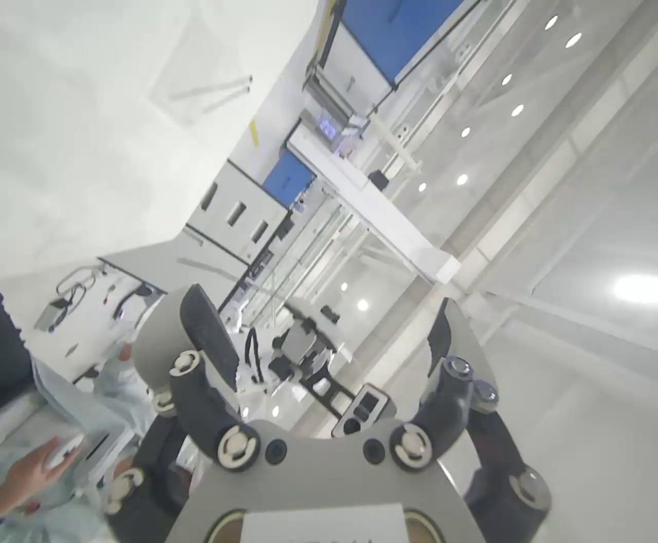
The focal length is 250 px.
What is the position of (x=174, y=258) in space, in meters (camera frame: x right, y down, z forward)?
(-0.670, -0.125, 1.022)

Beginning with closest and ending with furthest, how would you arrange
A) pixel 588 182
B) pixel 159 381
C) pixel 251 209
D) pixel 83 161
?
pixel 159 381, pixel 83 161, pixel 251 209, pixel 588 182

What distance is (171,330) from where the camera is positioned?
81 mm

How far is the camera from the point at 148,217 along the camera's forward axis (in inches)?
14.97

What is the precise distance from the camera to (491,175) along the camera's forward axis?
3621 mm

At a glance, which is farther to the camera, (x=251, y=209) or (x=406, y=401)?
(x=406, y=401)

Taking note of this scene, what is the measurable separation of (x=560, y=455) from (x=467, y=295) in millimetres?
2272

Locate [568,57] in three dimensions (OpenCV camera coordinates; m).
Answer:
(3.676, -3.488, 3.232)

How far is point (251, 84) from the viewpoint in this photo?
0.419 metres

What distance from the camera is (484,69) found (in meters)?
3.976

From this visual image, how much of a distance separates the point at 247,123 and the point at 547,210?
444.4 centimetres

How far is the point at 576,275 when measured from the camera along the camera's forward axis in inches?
110.72

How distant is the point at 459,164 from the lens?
4.152 m

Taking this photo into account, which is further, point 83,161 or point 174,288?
point 174,288

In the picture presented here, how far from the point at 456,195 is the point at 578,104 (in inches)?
71.39

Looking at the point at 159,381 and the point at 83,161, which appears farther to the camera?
the point at 83,161

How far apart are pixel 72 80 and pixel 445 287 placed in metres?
4.146

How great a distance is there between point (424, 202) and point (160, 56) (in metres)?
4.925

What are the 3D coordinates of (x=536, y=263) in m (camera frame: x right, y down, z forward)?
(2.946, -0.336, 3.197)

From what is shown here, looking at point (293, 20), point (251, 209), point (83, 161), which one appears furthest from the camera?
point (251, 209)

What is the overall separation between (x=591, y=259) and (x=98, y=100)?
426.0 cm

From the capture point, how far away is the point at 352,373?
4.306 m

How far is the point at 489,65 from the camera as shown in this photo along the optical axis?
3940 millimetres
